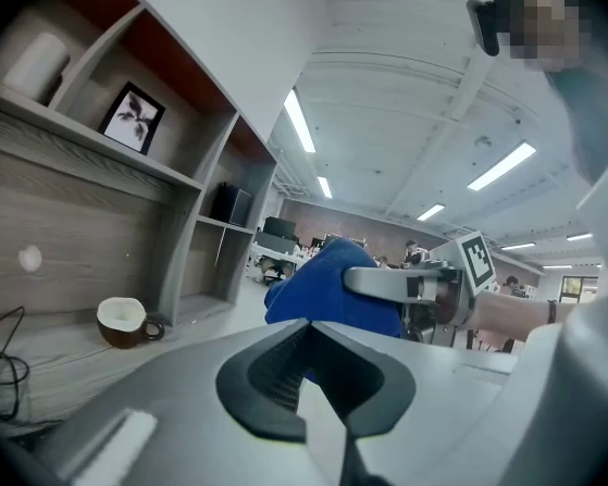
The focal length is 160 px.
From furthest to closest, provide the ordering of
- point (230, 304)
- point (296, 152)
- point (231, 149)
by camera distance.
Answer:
point (296, 152) → point (230, 304) → point (231, 149)

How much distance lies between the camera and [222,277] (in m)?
0.58

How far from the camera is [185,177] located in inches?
10.64

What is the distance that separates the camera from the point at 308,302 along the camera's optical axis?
5.71 inches

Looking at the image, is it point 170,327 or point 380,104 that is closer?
point 170,327

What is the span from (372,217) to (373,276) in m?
5.19

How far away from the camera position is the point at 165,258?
0.33 m

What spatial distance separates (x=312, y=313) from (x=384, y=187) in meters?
4.17

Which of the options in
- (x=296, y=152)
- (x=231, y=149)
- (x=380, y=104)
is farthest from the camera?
(x=296, y=152)

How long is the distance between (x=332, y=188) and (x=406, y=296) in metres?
4.80

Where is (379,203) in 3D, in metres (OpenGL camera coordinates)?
(2.209, 1.158, -4.505)

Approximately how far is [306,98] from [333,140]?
0.94m

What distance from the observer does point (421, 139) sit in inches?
73.30

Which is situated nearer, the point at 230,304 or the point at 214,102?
the point at 214,102

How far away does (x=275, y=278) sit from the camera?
3471 millimetres

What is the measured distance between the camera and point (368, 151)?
2.61 meters

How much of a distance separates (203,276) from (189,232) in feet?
0.99

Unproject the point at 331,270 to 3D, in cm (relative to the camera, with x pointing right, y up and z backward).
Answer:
(2.7, -2.7, -16.2)

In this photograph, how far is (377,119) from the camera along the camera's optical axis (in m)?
1.85

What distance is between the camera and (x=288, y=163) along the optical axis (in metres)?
3.87

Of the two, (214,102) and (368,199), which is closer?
(214,102)

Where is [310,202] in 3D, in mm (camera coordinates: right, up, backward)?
(214, 1341, -5349)

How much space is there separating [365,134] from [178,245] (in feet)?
9.41
